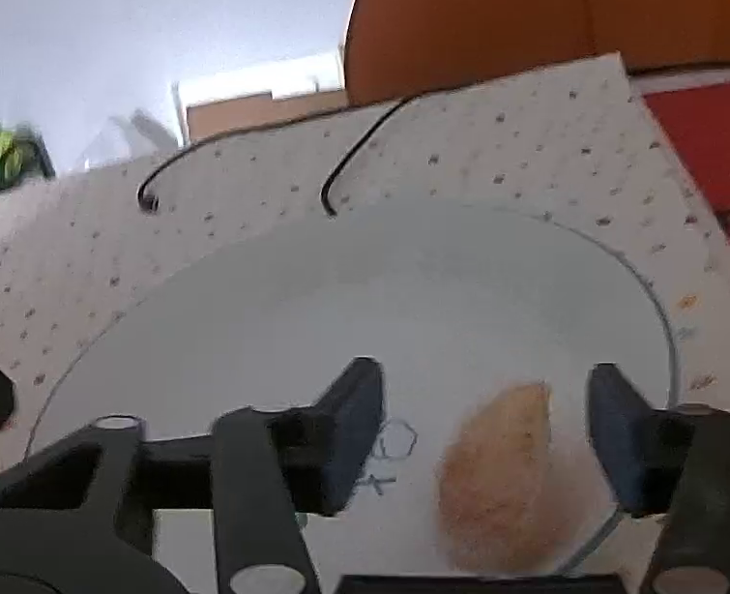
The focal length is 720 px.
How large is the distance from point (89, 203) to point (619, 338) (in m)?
0.434

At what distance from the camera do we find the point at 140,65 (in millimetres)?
1775

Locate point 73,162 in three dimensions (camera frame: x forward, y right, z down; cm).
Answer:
(194.7, -85.1, -36.1)

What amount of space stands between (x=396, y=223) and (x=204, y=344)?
0.300 ft

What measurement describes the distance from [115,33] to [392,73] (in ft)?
4.496

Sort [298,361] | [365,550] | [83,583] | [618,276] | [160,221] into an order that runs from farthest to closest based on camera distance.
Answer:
[160,221]
[298,361]
[618,276]
[365,550]
[83,583]

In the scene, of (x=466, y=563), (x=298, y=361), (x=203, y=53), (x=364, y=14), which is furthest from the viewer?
(x=203, y=53)

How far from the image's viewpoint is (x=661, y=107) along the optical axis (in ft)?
1.391

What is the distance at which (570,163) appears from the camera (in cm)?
38.0

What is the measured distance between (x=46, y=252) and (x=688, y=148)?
41.2 centimetres

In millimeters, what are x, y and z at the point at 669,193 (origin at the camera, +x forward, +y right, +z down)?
(317, 143, -48)

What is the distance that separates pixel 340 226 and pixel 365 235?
12mm

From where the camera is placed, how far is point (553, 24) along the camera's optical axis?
65.6 cm

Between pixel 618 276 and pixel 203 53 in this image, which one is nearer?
pixel 618 276

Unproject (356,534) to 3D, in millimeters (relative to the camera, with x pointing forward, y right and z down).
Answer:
(204, -4, 69)

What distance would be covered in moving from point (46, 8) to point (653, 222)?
6.176 feet

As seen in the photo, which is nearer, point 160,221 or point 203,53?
point 160,221

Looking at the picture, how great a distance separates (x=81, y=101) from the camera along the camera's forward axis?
1849 mm

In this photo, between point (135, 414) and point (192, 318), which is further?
point (192, 318)

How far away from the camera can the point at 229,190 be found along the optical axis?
465mm

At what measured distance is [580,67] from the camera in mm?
495

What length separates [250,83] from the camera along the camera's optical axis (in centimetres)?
175.2

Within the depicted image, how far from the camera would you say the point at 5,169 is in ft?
5.868
